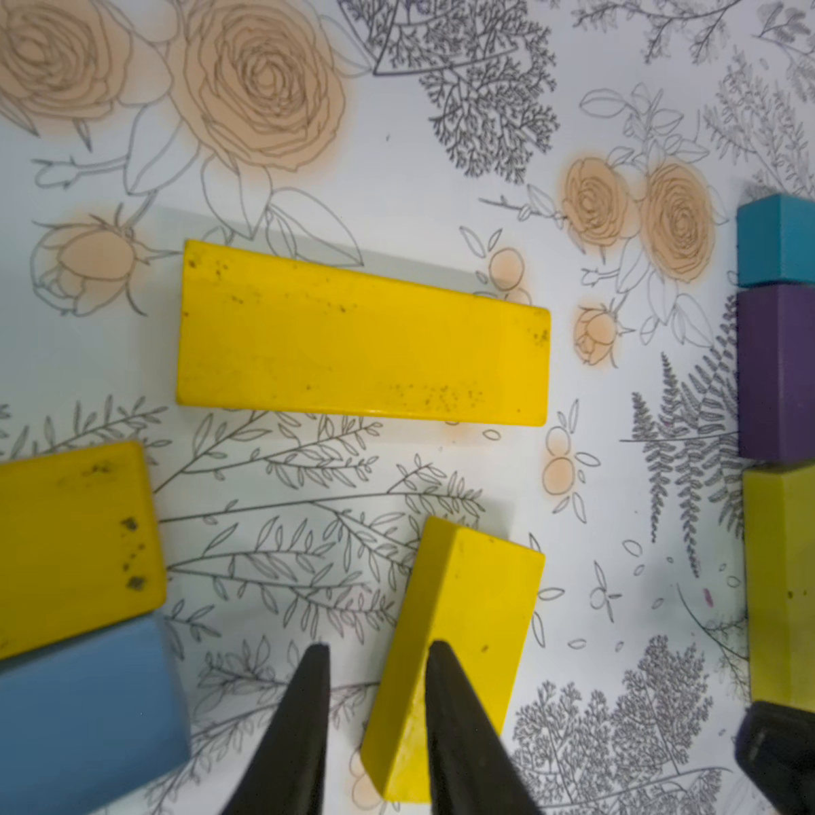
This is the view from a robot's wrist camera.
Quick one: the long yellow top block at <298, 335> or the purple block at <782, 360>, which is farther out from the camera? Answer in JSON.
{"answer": "purple block"}
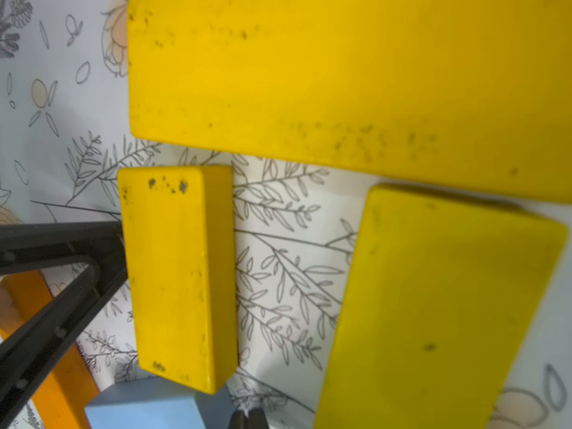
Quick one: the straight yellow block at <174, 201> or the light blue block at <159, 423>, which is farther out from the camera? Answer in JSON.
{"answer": "light blue block"}
